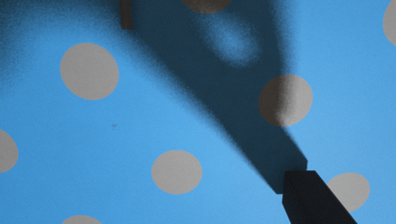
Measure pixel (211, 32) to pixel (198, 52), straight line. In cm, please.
0.6 cm.
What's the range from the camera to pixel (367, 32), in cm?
8.1 cm.
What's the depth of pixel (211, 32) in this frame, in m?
0.079 m.
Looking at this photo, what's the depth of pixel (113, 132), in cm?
8.8 cm.
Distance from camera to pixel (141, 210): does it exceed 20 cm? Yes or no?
No.
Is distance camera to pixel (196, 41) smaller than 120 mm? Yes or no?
Yes.
